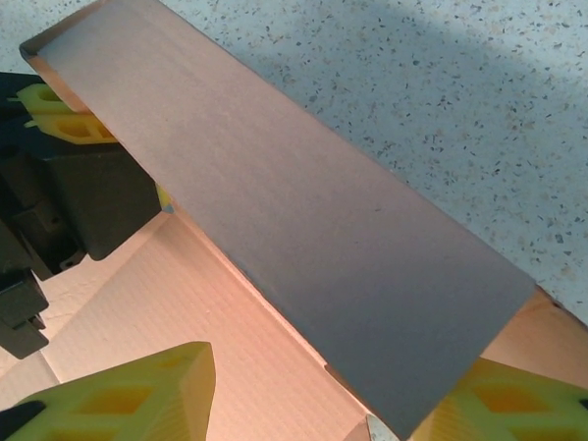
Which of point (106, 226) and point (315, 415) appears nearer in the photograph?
point (106, 226)

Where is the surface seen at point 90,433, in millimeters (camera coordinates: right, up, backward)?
(-32, -33, -60)

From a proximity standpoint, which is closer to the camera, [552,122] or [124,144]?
[124,144]

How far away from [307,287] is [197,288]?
140mm

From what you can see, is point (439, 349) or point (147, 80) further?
point (147, 80)

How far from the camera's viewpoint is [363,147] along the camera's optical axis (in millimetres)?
222

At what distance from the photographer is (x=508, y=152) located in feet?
0.652

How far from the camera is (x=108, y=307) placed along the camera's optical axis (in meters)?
0.208

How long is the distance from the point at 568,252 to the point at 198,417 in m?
0.188

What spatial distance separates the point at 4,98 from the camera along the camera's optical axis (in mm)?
135

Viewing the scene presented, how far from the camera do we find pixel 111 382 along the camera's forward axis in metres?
0.073

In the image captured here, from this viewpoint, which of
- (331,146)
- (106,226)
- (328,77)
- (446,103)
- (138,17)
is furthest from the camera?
(328,77)

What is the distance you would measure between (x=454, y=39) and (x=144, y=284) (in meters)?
0.219

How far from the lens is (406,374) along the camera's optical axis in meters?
0.064

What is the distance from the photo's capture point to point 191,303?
200 millimetres

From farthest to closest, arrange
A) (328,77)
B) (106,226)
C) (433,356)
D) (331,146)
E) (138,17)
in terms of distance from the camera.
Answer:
(328,77)
(106,226)
(138,17)
(331,146)
(433,356)

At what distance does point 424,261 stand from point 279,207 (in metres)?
0.031

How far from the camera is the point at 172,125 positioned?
0.095 meters

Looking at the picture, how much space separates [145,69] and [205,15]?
194mm

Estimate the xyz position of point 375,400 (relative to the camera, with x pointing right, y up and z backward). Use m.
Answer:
(0.014, -0.030, -0.064)

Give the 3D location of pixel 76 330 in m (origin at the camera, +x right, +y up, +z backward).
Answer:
(-0.118, -0.059, -0.209)

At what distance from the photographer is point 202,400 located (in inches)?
3.44

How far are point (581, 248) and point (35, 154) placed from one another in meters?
0.234
